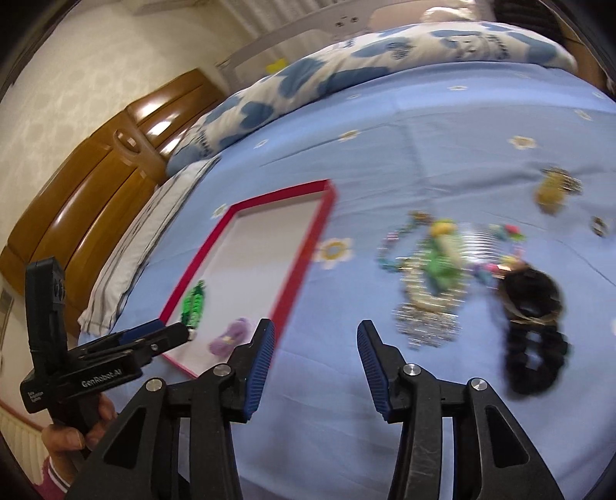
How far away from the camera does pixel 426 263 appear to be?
182 millimetres

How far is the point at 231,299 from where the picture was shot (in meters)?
0.28

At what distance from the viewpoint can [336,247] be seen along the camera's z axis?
25.7 cm

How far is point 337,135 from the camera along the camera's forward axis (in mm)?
441

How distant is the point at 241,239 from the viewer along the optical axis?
0.36 metres

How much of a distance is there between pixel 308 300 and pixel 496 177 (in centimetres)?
25.9

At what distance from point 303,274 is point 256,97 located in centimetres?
83.9

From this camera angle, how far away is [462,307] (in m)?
0.15

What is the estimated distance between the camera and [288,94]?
2.307ft

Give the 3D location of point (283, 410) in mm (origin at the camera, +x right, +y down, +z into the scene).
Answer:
(-24, 118, 164)

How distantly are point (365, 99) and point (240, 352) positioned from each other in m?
0.69

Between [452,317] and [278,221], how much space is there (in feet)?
0.88

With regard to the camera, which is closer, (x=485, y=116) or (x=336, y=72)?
(x=485, y=116)

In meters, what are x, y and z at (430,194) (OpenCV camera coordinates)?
(0.133, -0.080, 0.238)

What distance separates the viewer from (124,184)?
79.6cm

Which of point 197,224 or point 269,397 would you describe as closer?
point 269,397

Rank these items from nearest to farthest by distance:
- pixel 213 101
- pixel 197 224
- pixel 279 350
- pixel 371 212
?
pixel 279 350 < pixel 371 212 < pixel 197 224 < pixel 213 101
